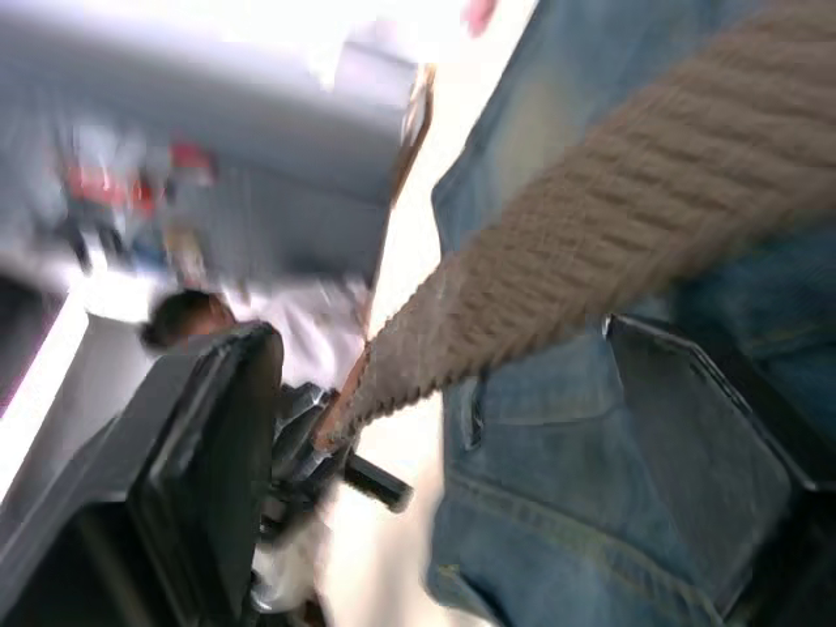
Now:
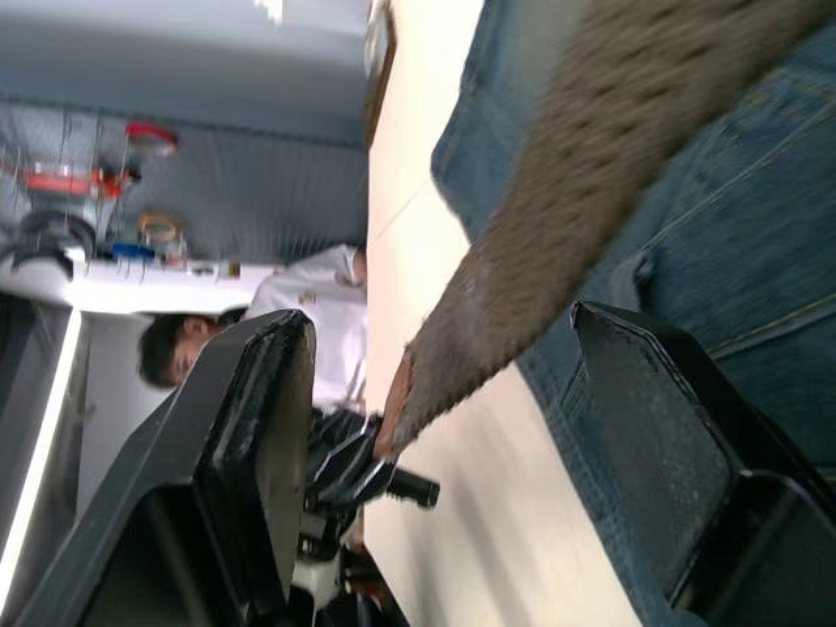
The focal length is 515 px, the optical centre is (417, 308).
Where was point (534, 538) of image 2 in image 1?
hidden
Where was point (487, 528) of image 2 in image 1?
hidden
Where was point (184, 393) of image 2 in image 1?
on the gripper
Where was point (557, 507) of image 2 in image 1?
hidden
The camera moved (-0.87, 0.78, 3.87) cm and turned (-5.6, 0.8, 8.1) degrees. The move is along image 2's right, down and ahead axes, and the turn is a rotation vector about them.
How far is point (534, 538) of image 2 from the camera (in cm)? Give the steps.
In image 1: hidden, so can't triangulate
Estimated depth ~ 27.2 cm
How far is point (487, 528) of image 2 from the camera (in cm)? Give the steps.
In image 1: hidden, so can't triangulate
Estimated depth ~ 33.3 cm
